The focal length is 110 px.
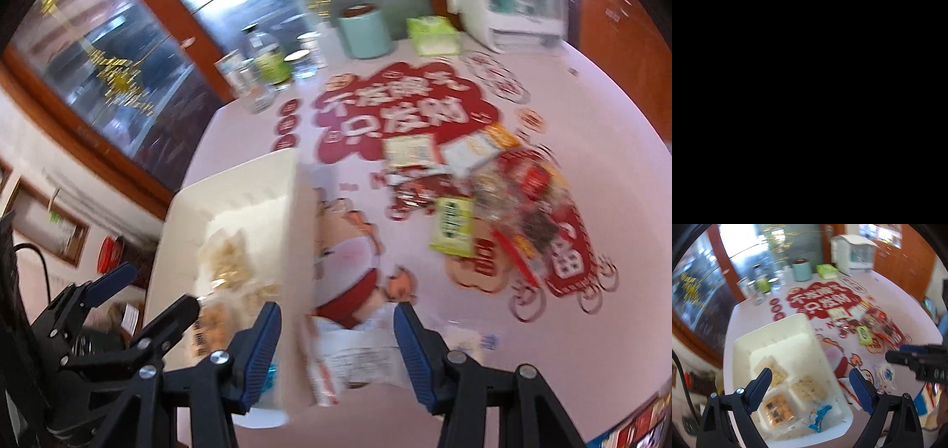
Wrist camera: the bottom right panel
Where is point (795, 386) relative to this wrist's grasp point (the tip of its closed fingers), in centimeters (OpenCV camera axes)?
(-3.3, 7.6, 11.1)

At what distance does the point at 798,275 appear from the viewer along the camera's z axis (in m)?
0.54

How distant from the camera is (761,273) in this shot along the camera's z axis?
0.45 meters

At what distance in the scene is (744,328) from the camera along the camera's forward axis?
0.43 meters

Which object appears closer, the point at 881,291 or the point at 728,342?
the point at 728,342

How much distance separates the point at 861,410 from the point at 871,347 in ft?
0.65

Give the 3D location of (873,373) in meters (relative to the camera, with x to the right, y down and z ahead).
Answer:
(0.184, 0.096, 0.257)

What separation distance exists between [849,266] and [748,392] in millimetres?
712

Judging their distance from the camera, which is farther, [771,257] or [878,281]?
[878,281]

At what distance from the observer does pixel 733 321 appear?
471mm

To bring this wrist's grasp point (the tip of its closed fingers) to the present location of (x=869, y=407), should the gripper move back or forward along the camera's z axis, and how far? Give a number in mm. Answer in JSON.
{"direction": "back", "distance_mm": 71}

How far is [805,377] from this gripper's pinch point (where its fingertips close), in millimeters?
136

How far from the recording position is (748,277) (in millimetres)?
495

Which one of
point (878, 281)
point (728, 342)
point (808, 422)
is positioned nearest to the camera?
point (808, 422)

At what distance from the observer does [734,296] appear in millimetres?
527

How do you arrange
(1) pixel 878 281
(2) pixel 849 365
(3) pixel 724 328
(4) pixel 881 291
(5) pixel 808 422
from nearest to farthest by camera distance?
(5) pixel 808 422 < (2) pixel 849 365 < (4) pixel 881 291 < (1) pixel 878 281 < (3) pixel 724 328

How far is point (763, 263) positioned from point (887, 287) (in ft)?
2.63

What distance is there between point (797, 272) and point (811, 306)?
28.1 centimetres

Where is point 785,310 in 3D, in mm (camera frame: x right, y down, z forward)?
(-105, -136, 446)

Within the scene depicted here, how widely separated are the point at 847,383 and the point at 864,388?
0.20m

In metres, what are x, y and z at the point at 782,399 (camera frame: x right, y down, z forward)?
(-0.064, 0.141, 0.219)

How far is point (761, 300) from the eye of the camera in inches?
20.11

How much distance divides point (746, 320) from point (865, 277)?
79.4cm

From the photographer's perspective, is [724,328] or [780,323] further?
[724,328]

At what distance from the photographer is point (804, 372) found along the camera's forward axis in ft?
0.95

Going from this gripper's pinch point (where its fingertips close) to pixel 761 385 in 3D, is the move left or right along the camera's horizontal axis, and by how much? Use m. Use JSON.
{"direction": "left", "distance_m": 0.042}

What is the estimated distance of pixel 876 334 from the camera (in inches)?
12.25
